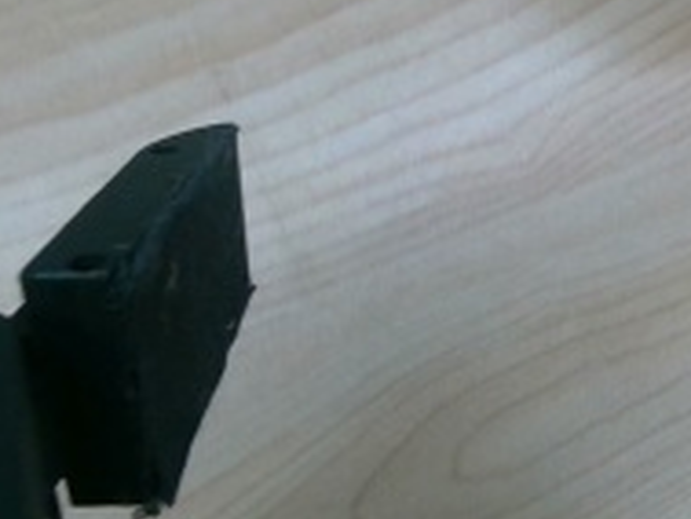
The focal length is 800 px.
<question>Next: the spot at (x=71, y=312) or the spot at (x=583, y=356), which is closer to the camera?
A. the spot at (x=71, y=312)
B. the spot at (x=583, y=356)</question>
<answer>A</answer>
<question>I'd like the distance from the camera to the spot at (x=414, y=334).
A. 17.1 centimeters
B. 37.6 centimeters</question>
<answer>A</answer>
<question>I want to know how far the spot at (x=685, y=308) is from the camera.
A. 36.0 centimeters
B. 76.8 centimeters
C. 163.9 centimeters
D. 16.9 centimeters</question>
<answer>D</answer>
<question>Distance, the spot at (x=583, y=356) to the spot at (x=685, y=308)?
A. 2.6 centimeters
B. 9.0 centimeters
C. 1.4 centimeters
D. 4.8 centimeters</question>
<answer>A</answer>
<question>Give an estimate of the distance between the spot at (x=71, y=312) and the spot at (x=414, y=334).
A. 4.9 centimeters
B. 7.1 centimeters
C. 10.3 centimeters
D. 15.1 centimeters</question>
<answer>C</answer>
